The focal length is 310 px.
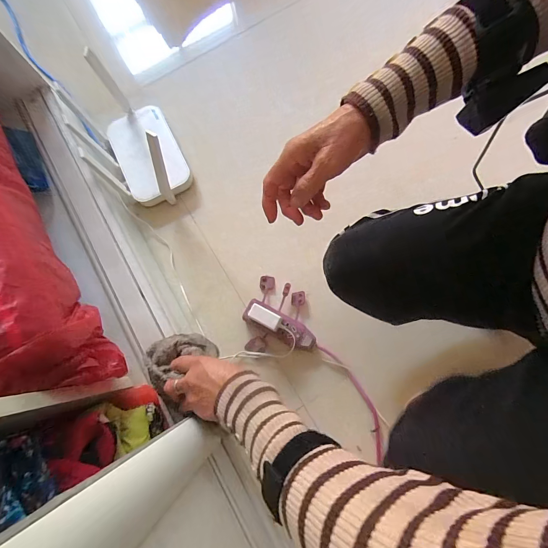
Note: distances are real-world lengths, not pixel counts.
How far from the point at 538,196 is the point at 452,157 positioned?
442mm

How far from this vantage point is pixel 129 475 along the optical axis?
237mm

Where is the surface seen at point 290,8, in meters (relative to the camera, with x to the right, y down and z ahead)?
(0.040, -0.660, 0.766)

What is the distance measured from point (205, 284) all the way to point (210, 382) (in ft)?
0.915

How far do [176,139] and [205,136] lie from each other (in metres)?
0.062

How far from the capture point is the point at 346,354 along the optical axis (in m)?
0.554

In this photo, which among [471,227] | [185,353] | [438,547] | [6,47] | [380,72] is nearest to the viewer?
[438,547]

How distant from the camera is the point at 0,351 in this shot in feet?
0.934

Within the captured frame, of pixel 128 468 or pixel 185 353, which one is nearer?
pixel 128 468

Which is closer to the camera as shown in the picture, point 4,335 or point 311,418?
point 4,335

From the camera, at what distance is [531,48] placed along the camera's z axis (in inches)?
10.27

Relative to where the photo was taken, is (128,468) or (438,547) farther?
(128,468)

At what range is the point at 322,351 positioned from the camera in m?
0.563

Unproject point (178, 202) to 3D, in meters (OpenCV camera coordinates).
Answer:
(-0.203, -0.153, 0.654)

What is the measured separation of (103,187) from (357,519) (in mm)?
601

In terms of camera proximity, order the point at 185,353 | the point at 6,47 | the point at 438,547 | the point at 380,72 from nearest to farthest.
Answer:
the point at 438,547 → the point at 380,72 → the point at 185,353 → the point at 6,47

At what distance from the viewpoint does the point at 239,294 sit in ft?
1.990

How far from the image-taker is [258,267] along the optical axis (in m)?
0.621

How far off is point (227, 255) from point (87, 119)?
0.392 m

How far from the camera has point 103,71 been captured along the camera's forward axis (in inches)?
22.67

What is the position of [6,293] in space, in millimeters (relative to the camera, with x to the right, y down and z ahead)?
(-261, 19, 300)

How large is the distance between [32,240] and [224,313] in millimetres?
321

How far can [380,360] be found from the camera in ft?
1.781
